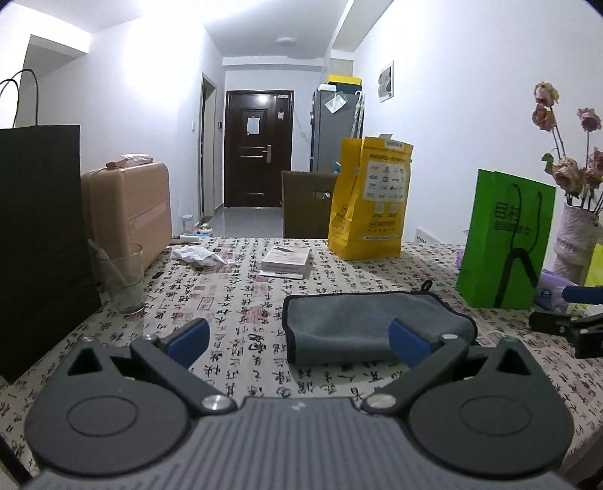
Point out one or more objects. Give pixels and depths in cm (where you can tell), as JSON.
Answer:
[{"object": "tan suitcase", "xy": [128, 211], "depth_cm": 45.7}, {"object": "grey towel", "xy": [369, 324], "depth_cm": 40.8}, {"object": "black bag", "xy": [38, 241]}, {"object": "glass", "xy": [121, 279]}, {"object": "book", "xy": [286, 260], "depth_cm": 63.5}, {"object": "flower vase", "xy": [577, 241]}]

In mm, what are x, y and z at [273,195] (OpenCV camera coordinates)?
(-493, -1010, 4931)

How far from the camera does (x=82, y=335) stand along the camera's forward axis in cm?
33.6

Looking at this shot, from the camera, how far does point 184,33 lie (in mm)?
2233

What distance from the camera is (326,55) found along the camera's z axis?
3.537 m

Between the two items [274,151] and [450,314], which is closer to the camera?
[450,314]

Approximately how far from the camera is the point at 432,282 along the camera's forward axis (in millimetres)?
553

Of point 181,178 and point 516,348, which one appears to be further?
point 181,178

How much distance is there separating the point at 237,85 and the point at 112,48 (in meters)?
2.910

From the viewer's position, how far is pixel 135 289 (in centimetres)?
41.7

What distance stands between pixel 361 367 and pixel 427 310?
7.25 inches

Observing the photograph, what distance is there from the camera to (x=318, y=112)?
3019 mm

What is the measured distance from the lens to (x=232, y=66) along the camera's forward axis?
4.015 metres

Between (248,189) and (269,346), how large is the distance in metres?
4.773

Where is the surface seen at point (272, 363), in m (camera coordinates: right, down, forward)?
(-0.037, 0.146, 0.348)

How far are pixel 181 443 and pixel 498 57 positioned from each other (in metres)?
1.494

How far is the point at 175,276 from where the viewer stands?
0.570 metres

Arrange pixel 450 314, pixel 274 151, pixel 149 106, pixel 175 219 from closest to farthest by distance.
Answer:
pixel 450 314 → pixel 149 106 → pixel 175 219 → pixel 274 151
